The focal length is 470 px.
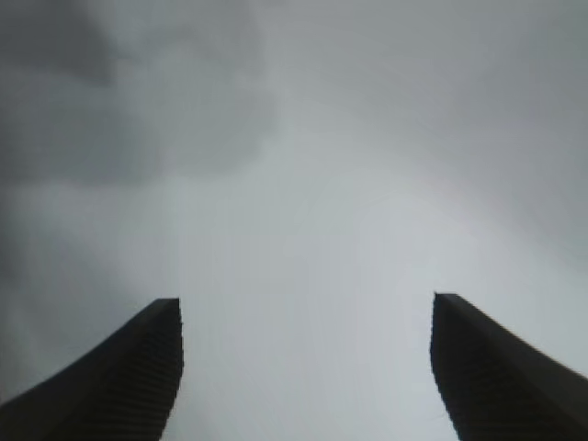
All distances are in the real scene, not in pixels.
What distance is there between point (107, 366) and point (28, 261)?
22.2cm

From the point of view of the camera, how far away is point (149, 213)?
0.891ft

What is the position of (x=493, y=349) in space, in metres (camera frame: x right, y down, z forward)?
(0.037, 0.026, 0.090)

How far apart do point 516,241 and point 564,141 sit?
0.210ft

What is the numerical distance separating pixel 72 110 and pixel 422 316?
23.6 cm

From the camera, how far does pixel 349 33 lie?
26.1cm

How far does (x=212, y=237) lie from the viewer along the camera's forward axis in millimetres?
276

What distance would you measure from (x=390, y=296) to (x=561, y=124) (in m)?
0.141

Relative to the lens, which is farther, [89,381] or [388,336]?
[388,336]

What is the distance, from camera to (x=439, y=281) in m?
0.290

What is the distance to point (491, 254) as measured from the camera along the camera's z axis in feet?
0.948

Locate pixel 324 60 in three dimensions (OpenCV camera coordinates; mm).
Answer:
(15, -84, 263)

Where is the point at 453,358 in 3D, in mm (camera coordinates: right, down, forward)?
(35, 34, 107)

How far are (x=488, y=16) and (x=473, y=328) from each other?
0.222 metres

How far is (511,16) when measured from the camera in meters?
0.264

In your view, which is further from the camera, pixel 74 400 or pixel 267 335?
pixel 267 335

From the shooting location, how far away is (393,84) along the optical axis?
26.7 cm

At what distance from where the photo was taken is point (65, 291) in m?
0.277

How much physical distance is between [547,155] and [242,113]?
180 mm

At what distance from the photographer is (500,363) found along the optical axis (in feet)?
0.284

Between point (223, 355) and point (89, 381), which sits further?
point (223, 355)
